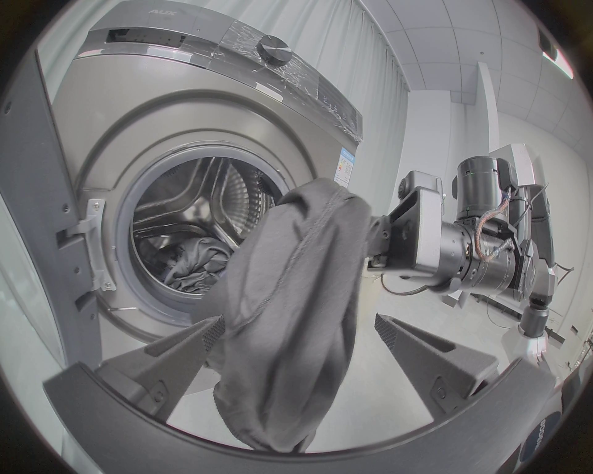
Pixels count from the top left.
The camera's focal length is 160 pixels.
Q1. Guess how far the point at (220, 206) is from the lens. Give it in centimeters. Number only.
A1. 48.3

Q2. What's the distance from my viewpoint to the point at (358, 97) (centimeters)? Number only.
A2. 105.6

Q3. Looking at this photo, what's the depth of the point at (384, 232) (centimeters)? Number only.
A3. 11.5

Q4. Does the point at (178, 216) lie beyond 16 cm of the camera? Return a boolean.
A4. True

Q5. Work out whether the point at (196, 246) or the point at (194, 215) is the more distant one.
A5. point at (194, 215)

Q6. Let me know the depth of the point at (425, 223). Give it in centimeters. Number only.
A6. 7.4

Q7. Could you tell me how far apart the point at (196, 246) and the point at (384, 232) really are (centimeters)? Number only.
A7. 39.2

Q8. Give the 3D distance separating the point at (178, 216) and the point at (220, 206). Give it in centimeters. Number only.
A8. 13.3

